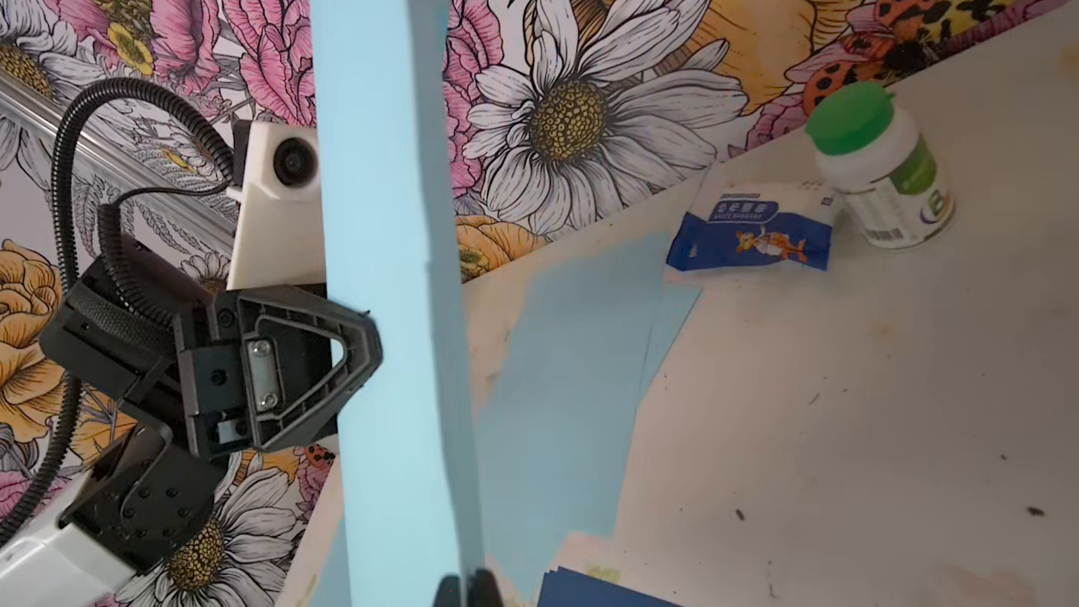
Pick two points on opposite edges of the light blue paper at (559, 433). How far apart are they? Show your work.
Actual size ≈ 34.5 cm
Endpoints: (508, 578), (628, 243)
Size in pixels = √((628 − 508)² + (578 − 243)²) = 356 px
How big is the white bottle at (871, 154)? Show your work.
Actual size ≈ 11.0 cm
Endpoints: (836, 91), (920, 242)
Size in pixels = √((920 − 836)² + (242 − 91)²) = 173 px
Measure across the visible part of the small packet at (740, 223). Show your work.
Actual size ≈ 12.2 cm
Endpoints: (684, 215), (831, 236)
Size in pixels = √((831 − 684)² + (236 − 215)²) = 148 px
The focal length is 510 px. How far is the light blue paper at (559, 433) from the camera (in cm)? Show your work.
Distance = focal length × actual size ÷ size in pixels = 510 × 34.5 ÷ 356 = 49.4 cm
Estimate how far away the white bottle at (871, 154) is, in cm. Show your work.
Distance = focal length × actual size ÷ size in pixels = 510 × 11.0 ÷ 173 = 32.4 cm
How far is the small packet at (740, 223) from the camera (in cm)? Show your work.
Distance = focal length × actual size ÷ size in pixels = 510 × 12.2 ÷ 148 = 42.0 cm
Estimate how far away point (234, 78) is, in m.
0.65
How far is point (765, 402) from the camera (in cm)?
36.7
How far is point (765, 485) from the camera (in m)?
0.34
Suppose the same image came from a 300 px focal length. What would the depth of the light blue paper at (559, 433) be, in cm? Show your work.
Distance = focal length × actual size ÷ size in pixels = 300 × 34.5 ÷ 356 = 29.1 cm
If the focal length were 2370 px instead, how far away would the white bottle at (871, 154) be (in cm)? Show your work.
Distance = focal length × actual size ÷ size in pixels = 2370 × 11.0 ÷ 173 = 150.7 cm
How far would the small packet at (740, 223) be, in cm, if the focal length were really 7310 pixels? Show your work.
Distance = focal length × actual size ÷ size in pixels = 7310 × 12.2 ÷ 148 = 602.6 cm
